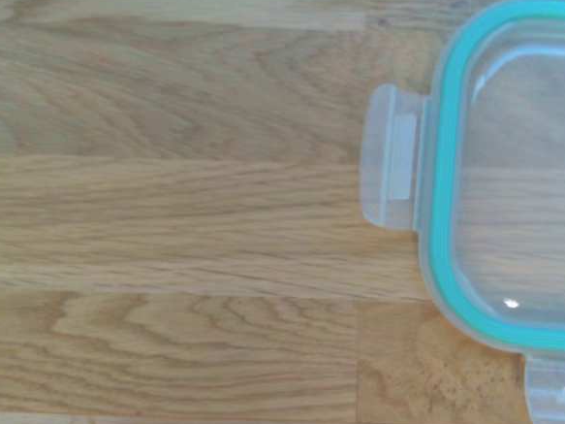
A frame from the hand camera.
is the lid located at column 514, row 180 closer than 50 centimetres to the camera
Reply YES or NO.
YES
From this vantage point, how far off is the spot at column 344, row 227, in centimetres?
21.5 centimetres
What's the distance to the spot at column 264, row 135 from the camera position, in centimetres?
21.9 centimetres
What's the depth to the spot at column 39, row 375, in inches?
8.5 inches
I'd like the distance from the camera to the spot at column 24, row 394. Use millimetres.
215 millimetres
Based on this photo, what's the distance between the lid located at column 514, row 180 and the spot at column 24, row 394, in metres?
0.195 metres
